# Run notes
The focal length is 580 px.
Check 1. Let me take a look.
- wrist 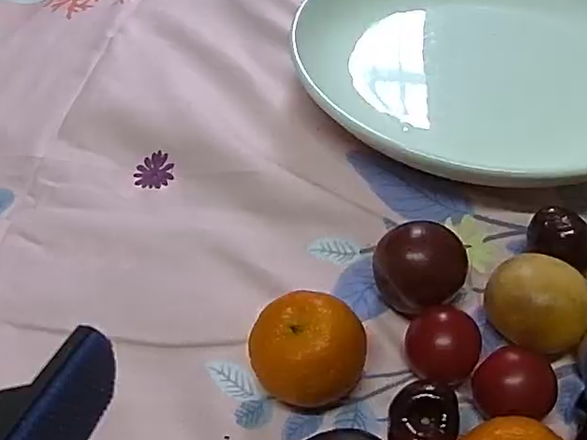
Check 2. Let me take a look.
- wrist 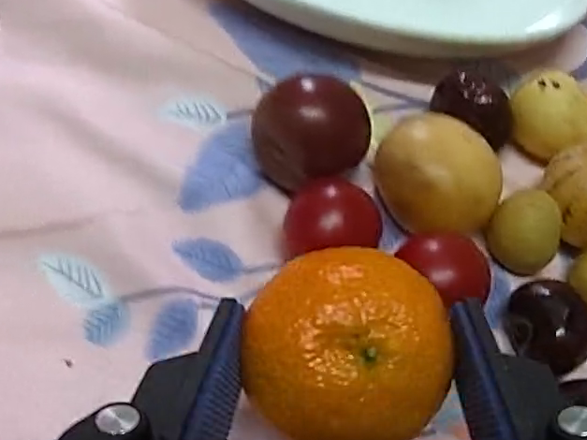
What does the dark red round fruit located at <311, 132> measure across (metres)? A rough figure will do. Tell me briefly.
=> My estimate is 0.04 m.
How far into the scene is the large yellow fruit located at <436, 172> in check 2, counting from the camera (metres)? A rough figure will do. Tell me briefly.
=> Roughly 0.18 m from the viewpoint.
